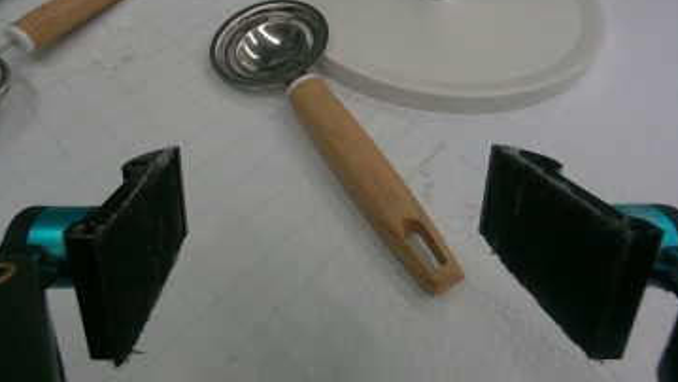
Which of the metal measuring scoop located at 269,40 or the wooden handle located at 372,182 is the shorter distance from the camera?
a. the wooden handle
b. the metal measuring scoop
a. the wooden handle
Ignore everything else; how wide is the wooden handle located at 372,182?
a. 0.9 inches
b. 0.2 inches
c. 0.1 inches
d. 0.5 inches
a. 0.9 inches
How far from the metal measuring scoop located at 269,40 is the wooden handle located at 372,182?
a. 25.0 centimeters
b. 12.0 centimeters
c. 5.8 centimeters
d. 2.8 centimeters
b. 12.0 centimeters
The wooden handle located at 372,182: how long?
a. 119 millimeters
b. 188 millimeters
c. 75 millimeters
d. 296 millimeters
a. 119 millimeters
